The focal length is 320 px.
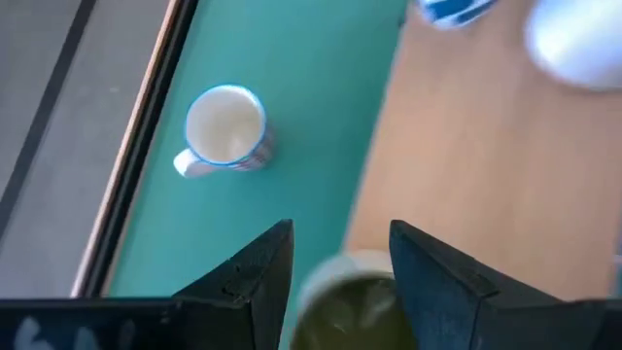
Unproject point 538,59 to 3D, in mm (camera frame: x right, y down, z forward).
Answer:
(176, -92, 243)

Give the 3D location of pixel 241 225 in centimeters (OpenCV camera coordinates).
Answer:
(-9.2, 6.0, 40.3)

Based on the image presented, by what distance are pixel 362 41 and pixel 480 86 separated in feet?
0.691

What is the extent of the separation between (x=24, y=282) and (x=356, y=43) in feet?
5.363

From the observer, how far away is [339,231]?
0.390 m

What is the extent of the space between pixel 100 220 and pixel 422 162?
40.9cm

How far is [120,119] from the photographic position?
51.79 inches

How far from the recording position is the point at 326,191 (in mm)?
397

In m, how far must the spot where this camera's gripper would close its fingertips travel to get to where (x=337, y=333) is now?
0.077

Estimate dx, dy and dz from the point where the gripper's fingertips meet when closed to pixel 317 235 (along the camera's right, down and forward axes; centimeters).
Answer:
(-0.6, 5.3, 28.2)

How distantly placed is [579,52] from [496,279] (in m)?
0.245

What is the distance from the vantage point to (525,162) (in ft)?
0.780

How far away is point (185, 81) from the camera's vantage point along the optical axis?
0.433 metres

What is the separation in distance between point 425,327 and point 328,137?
0.337 meters

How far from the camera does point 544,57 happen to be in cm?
24.0

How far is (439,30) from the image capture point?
0.253 m

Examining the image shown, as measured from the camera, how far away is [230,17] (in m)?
0.436

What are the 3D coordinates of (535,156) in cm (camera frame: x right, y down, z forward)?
(16.8, -1.7, 23.7)

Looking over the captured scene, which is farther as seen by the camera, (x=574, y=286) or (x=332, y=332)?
(x=574, y=286)

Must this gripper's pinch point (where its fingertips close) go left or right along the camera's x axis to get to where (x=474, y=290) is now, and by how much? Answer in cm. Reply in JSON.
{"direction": "right", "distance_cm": 2.1}

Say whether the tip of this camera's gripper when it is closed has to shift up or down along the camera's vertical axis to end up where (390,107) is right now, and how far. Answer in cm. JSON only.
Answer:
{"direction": "up", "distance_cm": 7.6}

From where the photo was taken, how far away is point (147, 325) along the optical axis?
1.37 inches

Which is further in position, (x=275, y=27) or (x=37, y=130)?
(x=37, y=130)

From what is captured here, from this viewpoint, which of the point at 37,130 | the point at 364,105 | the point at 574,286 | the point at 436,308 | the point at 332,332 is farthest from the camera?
the point at 37,130

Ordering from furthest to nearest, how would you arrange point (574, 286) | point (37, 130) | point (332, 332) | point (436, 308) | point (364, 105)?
point (37, 130) → point (364, 105) → point (574, 286) → point (332, 332) → point (436, 308)

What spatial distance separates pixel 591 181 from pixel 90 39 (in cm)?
176.1
